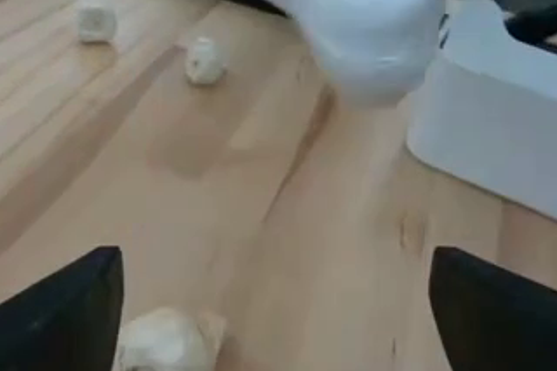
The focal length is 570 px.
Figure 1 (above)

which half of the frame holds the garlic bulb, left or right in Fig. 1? left
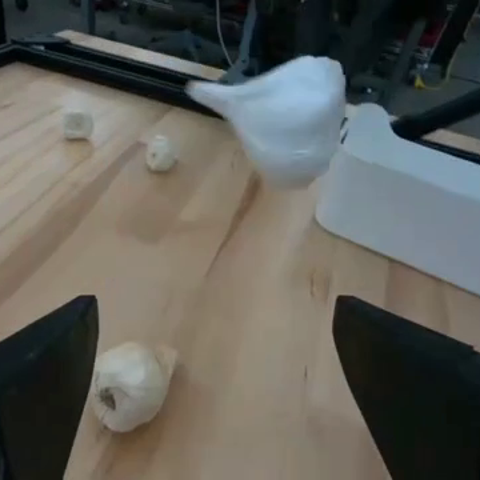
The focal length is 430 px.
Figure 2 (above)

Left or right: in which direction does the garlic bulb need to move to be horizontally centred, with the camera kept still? right
